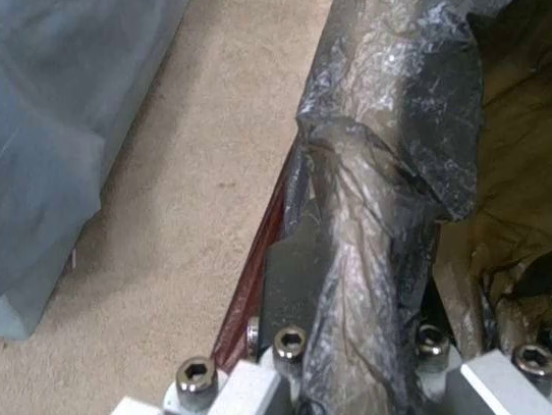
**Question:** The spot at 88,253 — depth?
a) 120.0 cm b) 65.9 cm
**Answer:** b)

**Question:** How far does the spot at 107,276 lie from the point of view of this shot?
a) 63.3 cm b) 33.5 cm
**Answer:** a)

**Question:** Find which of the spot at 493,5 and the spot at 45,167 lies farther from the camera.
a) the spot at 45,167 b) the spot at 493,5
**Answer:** a)

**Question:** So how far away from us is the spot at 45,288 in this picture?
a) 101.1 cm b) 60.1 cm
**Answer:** b)

